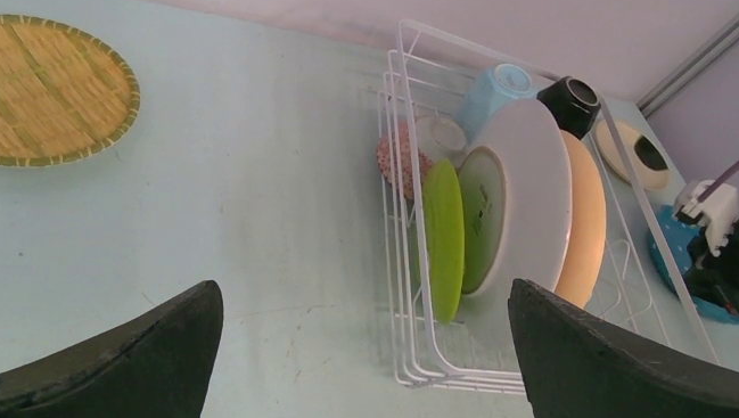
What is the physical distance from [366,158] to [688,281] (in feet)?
1.45

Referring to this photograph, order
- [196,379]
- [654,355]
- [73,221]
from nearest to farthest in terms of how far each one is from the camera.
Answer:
[654,355]
[196,379]
[73,221]

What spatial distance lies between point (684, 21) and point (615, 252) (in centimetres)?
42.7

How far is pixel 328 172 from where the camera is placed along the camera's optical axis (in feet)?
1.78

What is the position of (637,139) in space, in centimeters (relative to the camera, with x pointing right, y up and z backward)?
(46.6, 12.1, -85.4)

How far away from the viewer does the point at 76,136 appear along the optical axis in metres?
0.43

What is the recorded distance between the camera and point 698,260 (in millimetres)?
551

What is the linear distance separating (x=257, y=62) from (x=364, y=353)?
0.37 metres

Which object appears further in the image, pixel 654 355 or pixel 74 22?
pixel 74 22

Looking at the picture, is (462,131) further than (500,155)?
Yes

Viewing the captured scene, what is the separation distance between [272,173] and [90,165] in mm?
166

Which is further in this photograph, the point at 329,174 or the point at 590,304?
the point at 590,304

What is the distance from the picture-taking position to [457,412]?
440 mm

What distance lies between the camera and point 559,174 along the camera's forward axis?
341mm

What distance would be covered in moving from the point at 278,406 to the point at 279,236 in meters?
0.16

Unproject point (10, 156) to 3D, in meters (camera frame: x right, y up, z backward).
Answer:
(-0.289, 0.042, -0.393)

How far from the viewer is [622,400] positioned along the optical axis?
0.08 meters

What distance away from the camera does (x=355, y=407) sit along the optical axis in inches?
16.00

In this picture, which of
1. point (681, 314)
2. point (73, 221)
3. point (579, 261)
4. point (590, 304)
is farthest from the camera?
point (681, 314)

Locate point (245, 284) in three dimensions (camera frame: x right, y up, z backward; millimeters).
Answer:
(-110, -67, -430)

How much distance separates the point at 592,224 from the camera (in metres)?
0.36

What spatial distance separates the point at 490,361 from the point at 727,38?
75.2 cm

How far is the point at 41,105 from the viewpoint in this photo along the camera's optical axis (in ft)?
1.45
